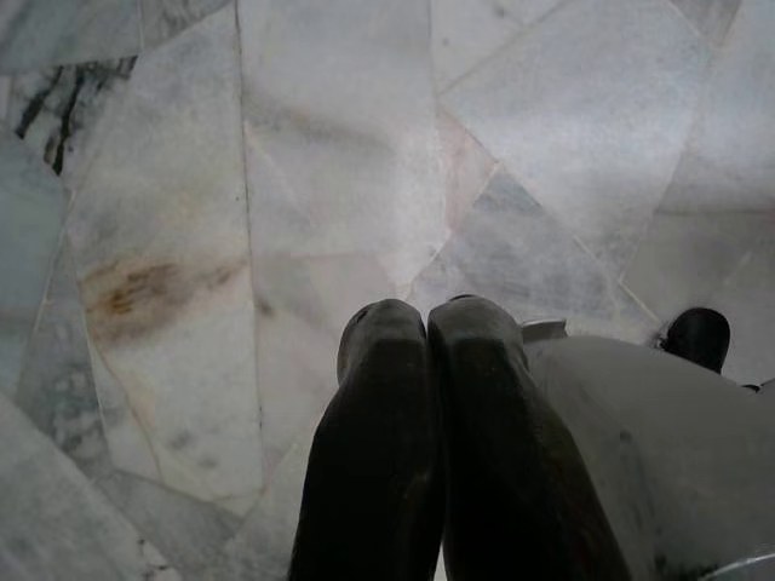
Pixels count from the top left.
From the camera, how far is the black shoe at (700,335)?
The camera is 23.6 in from the black shoe at (700,335).

